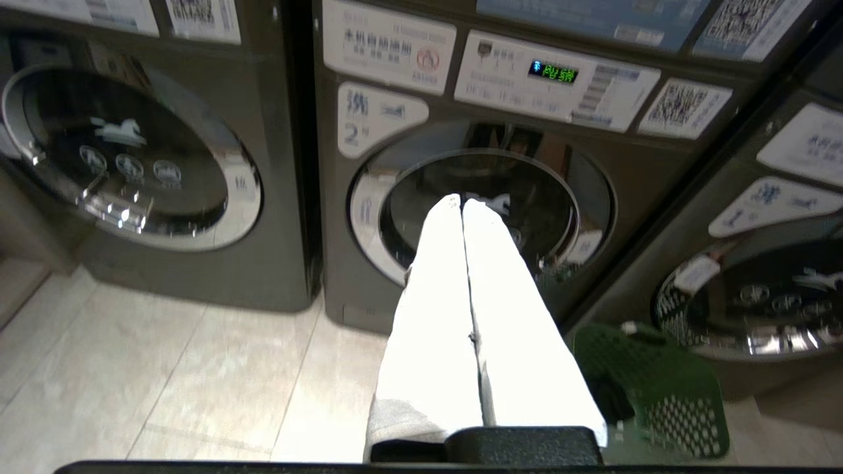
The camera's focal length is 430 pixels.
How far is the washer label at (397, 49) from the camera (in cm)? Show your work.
Actual size ≈ 18.7 cm
Opposite edges: (323, 32), (450, 61)
Size in the image = √((450 − 323)² + (61 − 32)²) = 130 px
Depth = focal length × actual size ÷ size in the image = 430 × 18.7 ÷ 130 = 61.9 cm
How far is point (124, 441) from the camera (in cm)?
108.9
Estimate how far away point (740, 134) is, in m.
0.701
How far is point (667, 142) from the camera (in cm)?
70.2
